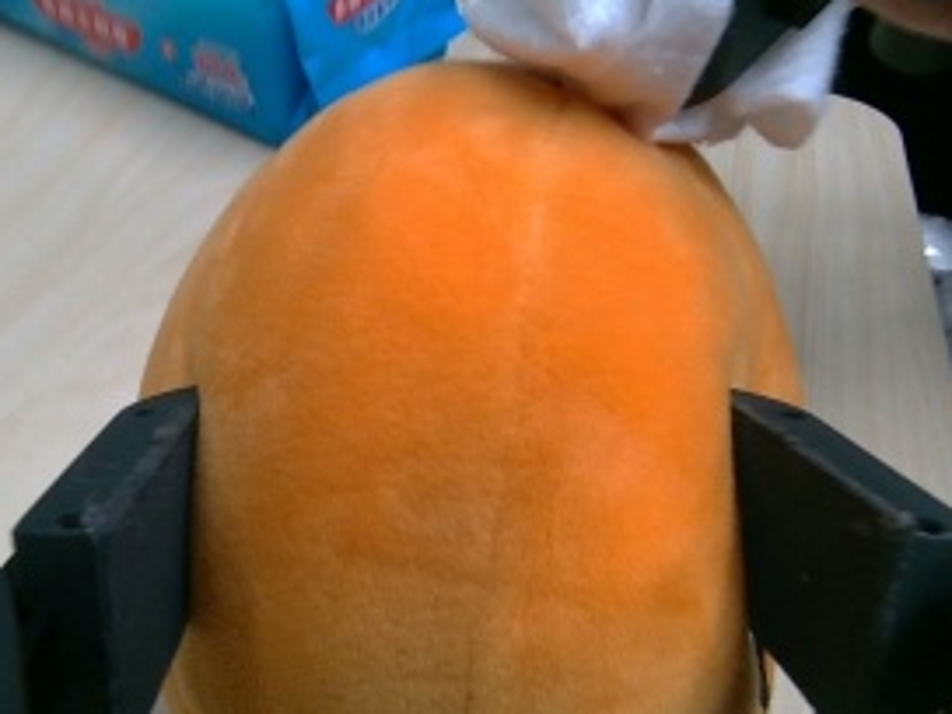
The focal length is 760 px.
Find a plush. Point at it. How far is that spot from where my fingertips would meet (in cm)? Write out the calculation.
Where the fingertips would meet: pixel (453, 435), depth ~ 11.4 cm
Plush: pixel (474, 320), depth ~ 7.5 cm
Forward = object depth - fingertip depth = 7.5 - 11.4 = -3.9 cm
Right of the fingertips ~ -0.1 cm
Down from the fingertips ~ -1.4 cm
Straight-line distance = sqrt(forward**2 + right**2 + down**2) = sqrt((-3.9)**2 + (-0.1)**2 + (-1.4)**2) = 4.1 cm
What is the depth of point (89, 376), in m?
0.213
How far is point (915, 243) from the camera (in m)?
0.304
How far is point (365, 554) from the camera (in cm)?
7.3
